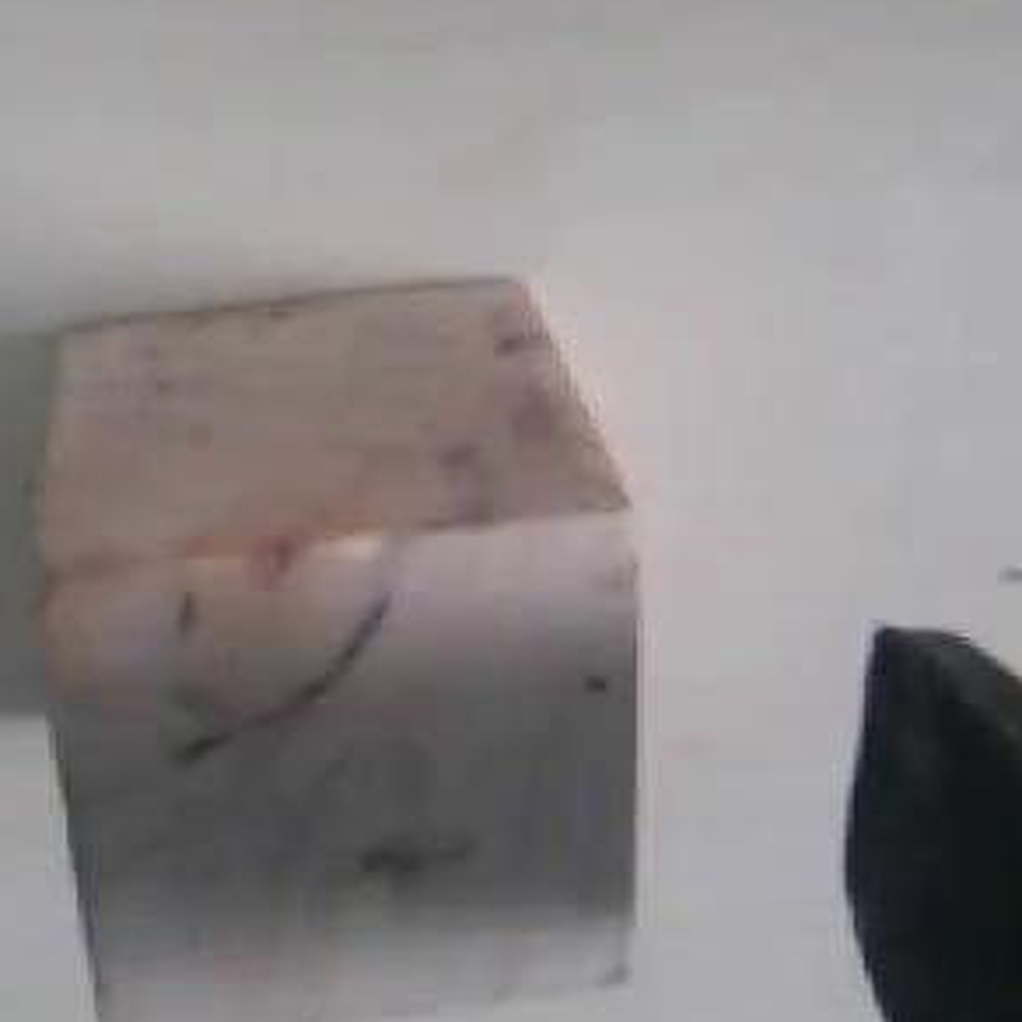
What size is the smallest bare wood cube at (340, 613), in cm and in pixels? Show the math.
True size ≈ 5.4 cm
Edges: (304, 303), (388, 1012)
Size in pixels = √((388 − 304)² + (1012 − 303)²) = 714 px
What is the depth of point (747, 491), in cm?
15.6
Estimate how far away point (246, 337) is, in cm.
13.8
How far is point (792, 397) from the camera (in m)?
0.153
